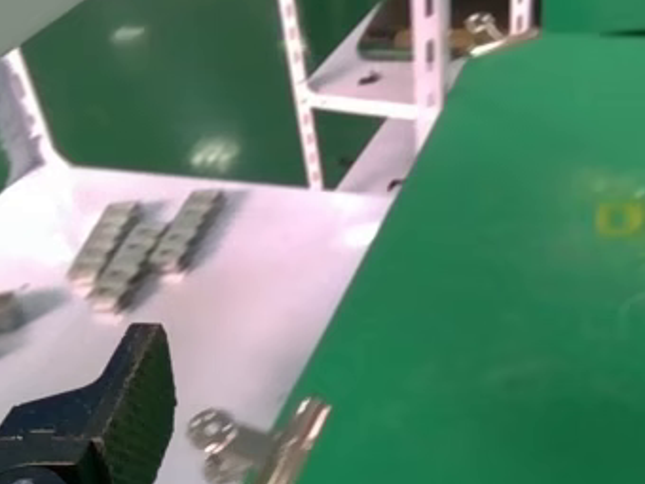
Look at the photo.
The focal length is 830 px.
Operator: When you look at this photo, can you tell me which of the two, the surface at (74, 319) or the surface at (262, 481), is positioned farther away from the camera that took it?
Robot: the surface at (74, 319)
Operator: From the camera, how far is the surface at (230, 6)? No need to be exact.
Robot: 302 cm
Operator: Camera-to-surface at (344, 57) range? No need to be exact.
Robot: 178 cm
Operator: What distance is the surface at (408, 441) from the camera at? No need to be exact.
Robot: 42 cm
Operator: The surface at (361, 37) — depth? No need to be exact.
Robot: 180 cm
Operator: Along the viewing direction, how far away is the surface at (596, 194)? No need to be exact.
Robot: 56 cm
